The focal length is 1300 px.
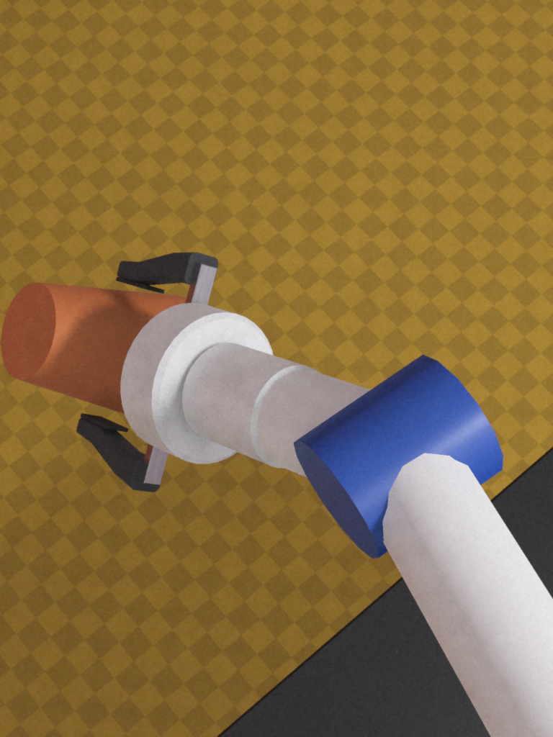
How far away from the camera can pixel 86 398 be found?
2.468 feet

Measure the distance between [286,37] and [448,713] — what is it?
5.044 ft

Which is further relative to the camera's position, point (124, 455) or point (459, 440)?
point (124, 455)

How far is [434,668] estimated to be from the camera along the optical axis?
937 millimetres

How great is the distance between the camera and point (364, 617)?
3.118 ft

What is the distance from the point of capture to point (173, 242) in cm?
209.2

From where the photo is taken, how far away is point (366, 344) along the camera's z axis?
6.652 feet

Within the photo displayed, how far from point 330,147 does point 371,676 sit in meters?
1.35

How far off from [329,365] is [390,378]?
143.8 centimetres

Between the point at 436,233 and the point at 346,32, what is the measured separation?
1.336ft

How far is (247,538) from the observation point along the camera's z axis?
1.92 meters

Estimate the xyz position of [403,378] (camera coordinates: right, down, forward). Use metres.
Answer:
(0.056, 0.004, 0.572)

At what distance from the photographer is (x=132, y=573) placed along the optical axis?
190.2 cm

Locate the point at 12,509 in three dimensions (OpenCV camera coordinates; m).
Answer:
(-0.393, 0.210, 1.937)

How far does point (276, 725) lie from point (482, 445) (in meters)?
0.43

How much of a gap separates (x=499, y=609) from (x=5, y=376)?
5.232 feet

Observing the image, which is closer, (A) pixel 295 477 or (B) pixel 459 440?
(B) pixel 459 440

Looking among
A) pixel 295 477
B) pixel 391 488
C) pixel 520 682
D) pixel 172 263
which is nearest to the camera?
pixel 520 682

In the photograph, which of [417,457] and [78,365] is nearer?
[417,457]

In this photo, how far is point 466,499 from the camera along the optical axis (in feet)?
1.76

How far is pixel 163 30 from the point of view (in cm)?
223.4

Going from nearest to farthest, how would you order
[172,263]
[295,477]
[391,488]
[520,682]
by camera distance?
[520,682] → [391,488] → [172,263] → [295,477]

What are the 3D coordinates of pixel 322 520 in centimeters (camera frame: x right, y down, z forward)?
(6.9, 22.5, 192.9)
